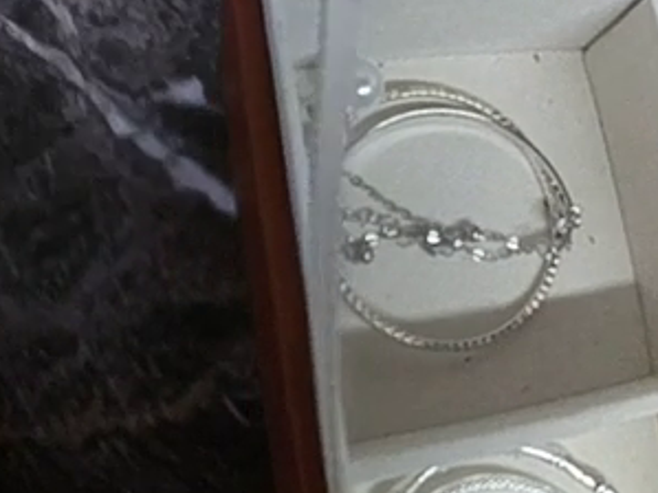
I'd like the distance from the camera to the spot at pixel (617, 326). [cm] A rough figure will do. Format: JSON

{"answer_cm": 16}

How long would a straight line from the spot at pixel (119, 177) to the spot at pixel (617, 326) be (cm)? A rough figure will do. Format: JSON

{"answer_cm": 11}

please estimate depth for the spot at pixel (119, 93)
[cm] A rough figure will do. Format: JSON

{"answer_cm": 16}

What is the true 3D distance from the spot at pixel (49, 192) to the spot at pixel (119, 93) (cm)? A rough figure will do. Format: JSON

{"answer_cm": 3}

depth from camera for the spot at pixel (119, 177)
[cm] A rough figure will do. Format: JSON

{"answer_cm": 16}

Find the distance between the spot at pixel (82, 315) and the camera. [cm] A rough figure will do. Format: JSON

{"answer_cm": 15}

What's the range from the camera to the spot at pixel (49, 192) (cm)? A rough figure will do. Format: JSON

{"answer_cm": 15}

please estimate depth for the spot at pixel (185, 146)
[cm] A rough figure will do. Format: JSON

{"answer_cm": 16}

